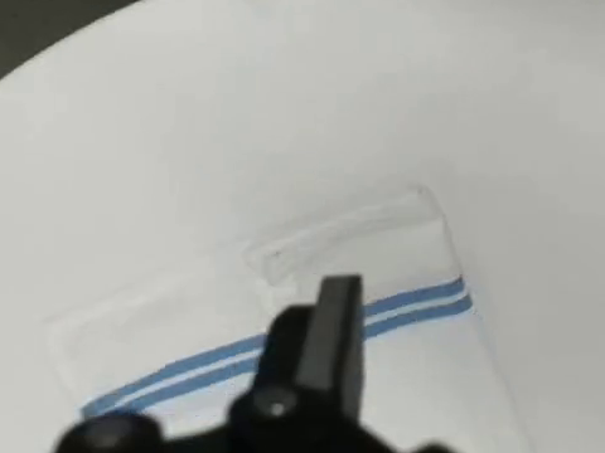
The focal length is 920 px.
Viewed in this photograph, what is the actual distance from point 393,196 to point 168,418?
220 mm

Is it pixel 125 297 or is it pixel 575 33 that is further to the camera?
pixel 125 297

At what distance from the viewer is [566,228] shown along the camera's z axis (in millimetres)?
606

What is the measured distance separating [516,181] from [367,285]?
0.121m

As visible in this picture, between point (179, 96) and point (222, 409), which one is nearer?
point (179, 96)

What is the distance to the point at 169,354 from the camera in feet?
2.118

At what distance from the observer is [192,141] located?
23.83 inches

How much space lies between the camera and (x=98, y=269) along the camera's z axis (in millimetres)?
631

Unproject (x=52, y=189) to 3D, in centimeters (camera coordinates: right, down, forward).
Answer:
(-15.6, -2.4, 61.8)

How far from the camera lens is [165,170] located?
611 mm

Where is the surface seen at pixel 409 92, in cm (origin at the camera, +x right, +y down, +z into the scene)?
(6.8, -8.6, 58.7)

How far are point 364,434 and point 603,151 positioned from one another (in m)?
0.519

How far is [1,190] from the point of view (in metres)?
0.620

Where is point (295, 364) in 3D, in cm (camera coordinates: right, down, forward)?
(-0.1, 1.9, 13.2)

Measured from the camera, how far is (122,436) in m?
0.110

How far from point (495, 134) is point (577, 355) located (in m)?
0.171

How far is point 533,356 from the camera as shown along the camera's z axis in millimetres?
633

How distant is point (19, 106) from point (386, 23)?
23.3 cm

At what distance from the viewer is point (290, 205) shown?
61.3 cm

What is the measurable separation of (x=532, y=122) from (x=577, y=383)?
0.192 metres
